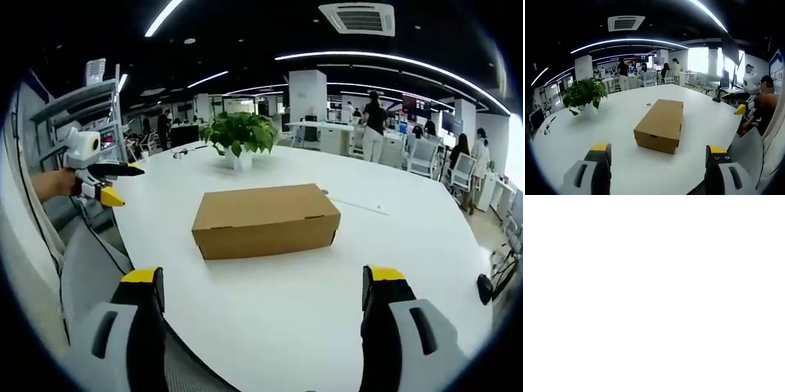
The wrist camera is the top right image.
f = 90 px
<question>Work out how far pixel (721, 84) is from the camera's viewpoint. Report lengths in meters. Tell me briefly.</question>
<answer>Maybe 0.81 metres.</answer>
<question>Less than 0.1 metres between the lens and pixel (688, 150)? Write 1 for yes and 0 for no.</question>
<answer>0</answer>
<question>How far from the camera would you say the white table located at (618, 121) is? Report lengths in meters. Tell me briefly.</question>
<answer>0.47 metres from the camera.</answer>
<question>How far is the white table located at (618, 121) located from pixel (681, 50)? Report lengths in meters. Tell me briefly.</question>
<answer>Close to 6.23 metres.</answer>
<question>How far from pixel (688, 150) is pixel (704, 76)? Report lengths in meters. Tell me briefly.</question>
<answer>Roughly 4.72 metres.</answer>
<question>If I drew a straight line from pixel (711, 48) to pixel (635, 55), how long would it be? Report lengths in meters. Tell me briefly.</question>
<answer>approx 4.02 metres</answer>
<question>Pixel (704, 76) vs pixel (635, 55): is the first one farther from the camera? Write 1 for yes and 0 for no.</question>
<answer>1</answer>
